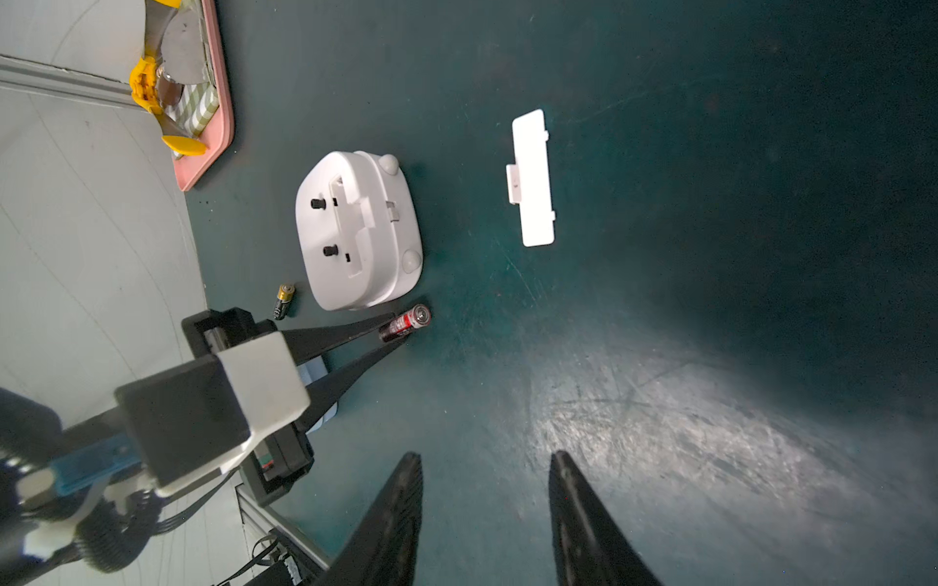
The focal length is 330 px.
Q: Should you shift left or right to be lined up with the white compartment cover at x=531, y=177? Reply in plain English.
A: Relative to my fingers, the white compartment cover at x=531, y=177 is on my right.
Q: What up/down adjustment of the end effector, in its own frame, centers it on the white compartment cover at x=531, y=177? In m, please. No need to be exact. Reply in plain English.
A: For the arm to point straight at the white compartment cover at x=531, y=177, its up/down shift in the gripper's frame is 0.06 m up.
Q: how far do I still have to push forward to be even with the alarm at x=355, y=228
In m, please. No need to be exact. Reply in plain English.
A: Along the gripper's pointing direction, the alarm at x=355, y=228 lies ahead of the fingertips by 0.12 m.
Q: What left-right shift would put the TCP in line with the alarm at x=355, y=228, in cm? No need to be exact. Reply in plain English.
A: To be in line with the alarm at x=355, y=228, the fingertips should slide 7 cm to the left.
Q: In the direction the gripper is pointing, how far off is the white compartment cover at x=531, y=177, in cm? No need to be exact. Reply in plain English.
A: The fingertips would draw even with the white compartment cover at x=531, y=177 after a forward move of 10 cm.
